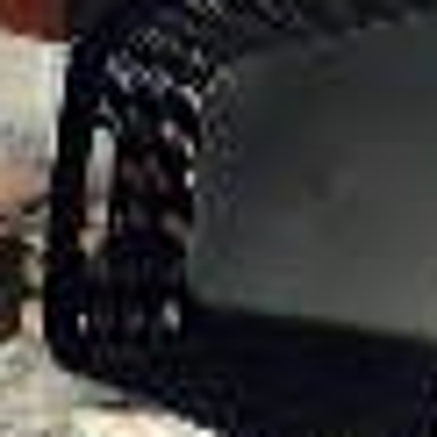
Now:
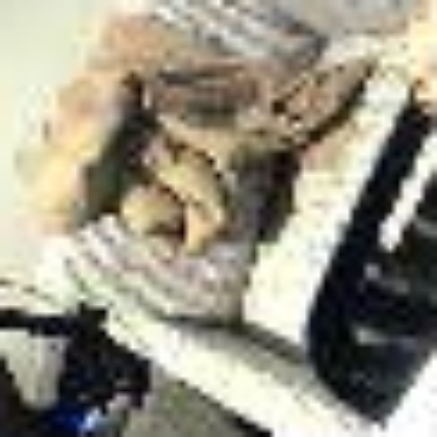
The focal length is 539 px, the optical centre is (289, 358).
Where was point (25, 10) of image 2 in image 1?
out of view
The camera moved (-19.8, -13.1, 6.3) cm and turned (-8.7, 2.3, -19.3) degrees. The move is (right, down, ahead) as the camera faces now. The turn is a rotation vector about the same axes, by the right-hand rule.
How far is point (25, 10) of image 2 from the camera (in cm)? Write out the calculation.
Match in image 1: out of view, so can't triangulate
Estimated depth ≈ 187.0 cm
